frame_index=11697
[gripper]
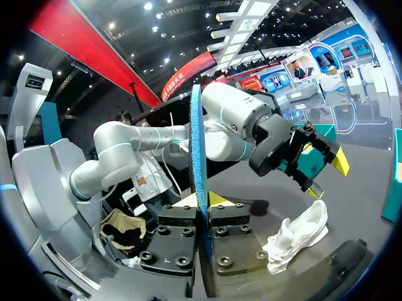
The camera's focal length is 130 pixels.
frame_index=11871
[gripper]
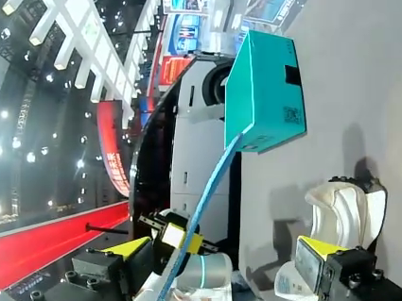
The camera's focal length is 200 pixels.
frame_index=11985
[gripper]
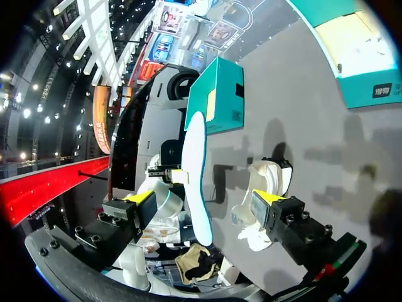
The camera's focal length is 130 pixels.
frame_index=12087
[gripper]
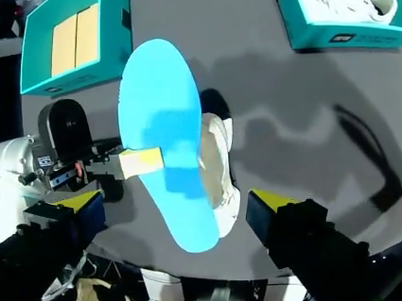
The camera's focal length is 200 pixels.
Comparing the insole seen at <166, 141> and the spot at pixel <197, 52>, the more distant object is the spot at pixel <197, 52>.
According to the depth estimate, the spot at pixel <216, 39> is 16.2 inches from the camera.
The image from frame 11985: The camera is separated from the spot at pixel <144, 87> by 96.3 inches.
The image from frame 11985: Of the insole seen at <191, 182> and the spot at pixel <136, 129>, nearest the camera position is the insole seen at <191, 182>.
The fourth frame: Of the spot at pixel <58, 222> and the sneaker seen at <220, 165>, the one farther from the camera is the sneaker seen at <220, 165>.
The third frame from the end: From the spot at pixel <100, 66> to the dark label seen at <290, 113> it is 290.0 inches.
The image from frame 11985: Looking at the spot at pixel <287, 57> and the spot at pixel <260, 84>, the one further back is the spot at pixel <260, 84>.
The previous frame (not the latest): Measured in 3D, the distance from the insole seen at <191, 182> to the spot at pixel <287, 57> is 18.9 inches.
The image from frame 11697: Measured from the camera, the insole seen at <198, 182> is 3.6 inches away.
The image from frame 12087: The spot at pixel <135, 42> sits 17.9 inches from the camera.
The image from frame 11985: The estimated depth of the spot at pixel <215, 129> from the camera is 25.2 inches.
